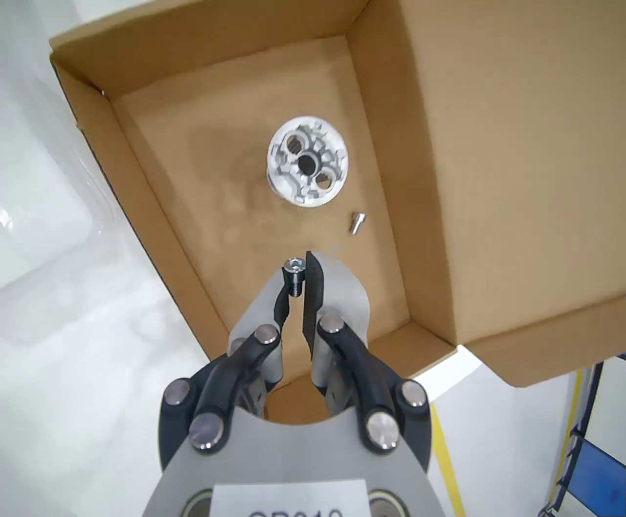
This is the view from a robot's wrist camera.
what depth is the small bolt at (295, 275) at
Tell me briefly. 4.5 inches from the camera.
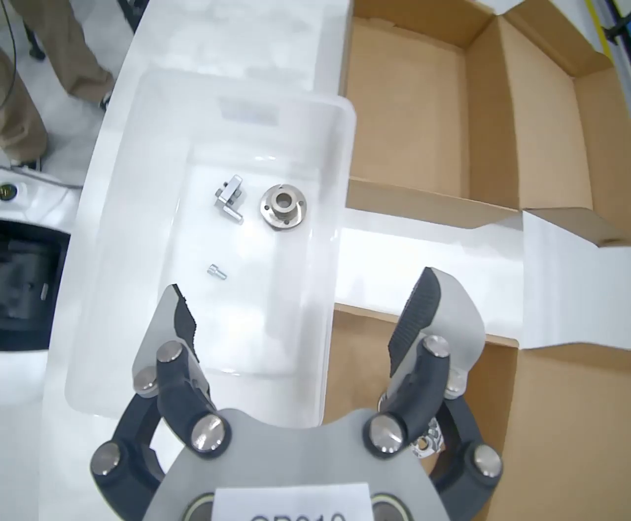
what depth is the surface at (477, 411) at
Tell me briefly. 9.9 inches from the camera.
